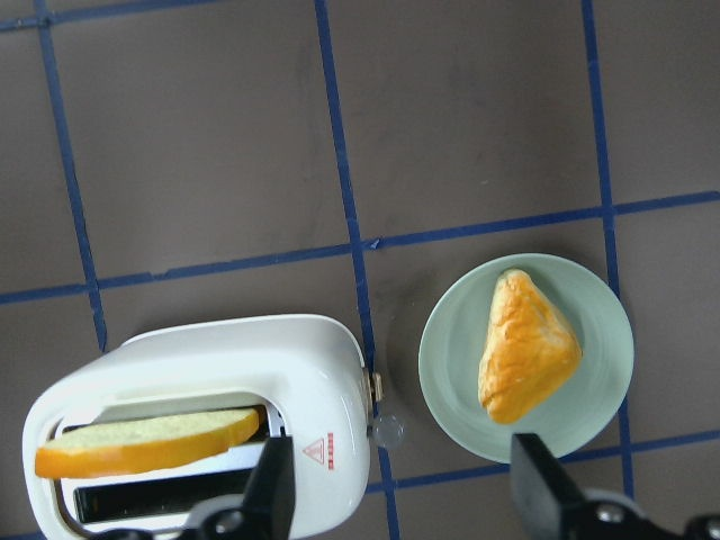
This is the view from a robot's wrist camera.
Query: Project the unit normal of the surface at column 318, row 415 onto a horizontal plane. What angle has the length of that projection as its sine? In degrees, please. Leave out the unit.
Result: 7
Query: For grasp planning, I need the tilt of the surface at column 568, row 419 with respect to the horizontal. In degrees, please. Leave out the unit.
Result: 22
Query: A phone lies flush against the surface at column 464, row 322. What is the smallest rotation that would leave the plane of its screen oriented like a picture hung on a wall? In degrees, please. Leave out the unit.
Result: 84
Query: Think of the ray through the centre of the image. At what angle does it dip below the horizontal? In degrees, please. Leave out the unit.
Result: 83
